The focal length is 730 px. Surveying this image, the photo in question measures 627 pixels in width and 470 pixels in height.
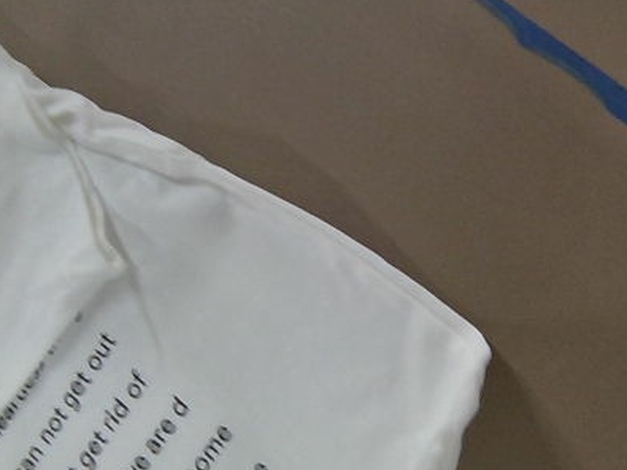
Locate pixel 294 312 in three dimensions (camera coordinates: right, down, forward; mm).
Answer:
(-8, 31, 294)

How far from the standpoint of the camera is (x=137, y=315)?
0.313m

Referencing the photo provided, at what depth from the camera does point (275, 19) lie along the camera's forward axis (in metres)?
0.313

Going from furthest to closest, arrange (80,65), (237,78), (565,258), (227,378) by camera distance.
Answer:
(80,65) > (237,78) > (227,378) > (565,258)

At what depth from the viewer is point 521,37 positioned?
0.279m

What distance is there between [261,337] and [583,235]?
0.131 m

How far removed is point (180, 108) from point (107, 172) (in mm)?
42

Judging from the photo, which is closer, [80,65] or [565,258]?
[565,258]

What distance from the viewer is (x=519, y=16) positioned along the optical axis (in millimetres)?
280

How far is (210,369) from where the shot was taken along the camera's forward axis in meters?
0.297

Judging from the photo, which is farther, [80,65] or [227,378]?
[80,65]

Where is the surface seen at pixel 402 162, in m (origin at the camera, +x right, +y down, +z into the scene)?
(0.036, -0.029, 0.294)

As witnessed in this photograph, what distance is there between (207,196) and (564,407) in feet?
0.553

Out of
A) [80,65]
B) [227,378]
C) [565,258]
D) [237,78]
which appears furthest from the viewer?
[80,65]

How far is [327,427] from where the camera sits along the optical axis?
0.916ft

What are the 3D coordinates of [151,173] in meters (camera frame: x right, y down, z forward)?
(-0.070, -0.026, 0.324)

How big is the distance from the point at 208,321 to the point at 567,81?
16.9 centimetres

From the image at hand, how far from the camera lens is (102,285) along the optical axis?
0.320 metres

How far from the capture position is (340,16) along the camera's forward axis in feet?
0.997

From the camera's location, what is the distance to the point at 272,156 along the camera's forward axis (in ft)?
1.022

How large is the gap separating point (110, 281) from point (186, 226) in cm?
4.1

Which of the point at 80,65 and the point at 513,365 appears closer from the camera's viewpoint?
the point at 513,365

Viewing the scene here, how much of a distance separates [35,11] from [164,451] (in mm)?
211
